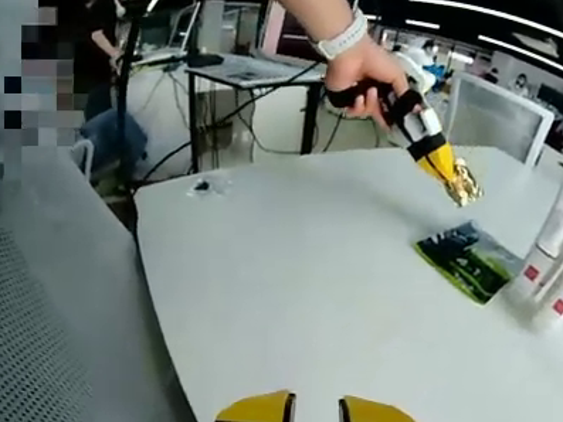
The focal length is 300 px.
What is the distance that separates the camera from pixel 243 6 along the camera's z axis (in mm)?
4433

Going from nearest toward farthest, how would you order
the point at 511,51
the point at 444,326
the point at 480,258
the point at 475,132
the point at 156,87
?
1. the point at 444,326
2. the point at 480,258
3. the point at 475,132
4. the point at 156,87
5. the point at 511,51

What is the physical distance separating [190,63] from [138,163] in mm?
939

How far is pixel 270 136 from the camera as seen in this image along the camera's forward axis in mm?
1911

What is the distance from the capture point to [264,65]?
69.0cm

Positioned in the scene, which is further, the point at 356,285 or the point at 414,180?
the point at 414,180

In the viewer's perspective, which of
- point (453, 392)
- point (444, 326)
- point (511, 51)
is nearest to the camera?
point (453, 392)

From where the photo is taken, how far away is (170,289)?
0.258 meters

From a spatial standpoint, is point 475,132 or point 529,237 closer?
point 529,237

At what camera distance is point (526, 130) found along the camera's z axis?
835mm

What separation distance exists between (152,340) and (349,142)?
2758 mm

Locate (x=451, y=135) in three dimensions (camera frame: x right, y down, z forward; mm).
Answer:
(718, -357, 1127)

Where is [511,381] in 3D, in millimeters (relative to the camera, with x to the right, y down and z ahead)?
(201, 144, 174)

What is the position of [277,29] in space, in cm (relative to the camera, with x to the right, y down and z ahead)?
(-2.8, -52.4, 74.5)

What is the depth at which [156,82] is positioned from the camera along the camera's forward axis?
142.7 cm

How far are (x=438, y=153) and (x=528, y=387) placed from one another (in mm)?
283

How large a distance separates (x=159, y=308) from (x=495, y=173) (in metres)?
0.790

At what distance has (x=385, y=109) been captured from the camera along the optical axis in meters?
0.357

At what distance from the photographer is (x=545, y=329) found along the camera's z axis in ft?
0.663

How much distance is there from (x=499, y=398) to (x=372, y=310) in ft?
0.474

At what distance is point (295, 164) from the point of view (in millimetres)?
502

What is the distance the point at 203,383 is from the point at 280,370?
5.8 centimetres

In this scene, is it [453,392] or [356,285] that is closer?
[453,392]
